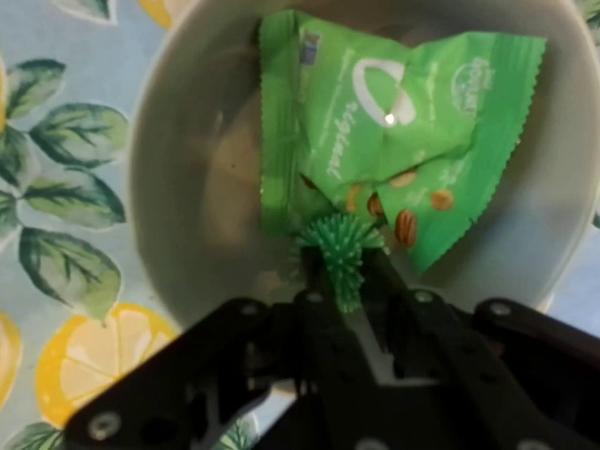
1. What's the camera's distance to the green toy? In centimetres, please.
16.8 cm
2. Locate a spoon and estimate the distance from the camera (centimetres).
not visible
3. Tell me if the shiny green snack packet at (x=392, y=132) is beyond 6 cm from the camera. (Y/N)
Y
